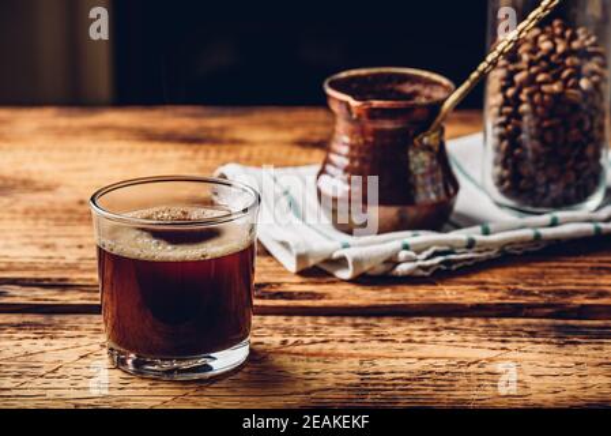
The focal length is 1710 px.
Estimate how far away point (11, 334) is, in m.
0.90
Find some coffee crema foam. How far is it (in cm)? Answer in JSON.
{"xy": [177, 236], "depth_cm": 83.0}
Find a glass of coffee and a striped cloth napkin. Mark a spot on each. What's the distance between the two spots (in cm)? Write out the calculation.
Glass of coffee: pixel (176, 274), depth ≈ 83.1 cm
Striped cloth napkin: pixel (404, 248), depth ≈ 98.5 cm
Difference across the image ≈ 12.0 cm
Depth difference = 98.5 − 83.1 = 15.4 cm
Distance = √(difference across the image² + depth difference²) = √(12.0² + 15.4²) = 19.5 cm
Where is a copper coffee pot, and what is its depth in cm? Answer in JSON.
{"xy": [388, 150], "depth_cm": 101.3}
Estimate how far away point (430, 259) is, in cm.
98.6
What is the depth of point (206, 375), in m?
0.85
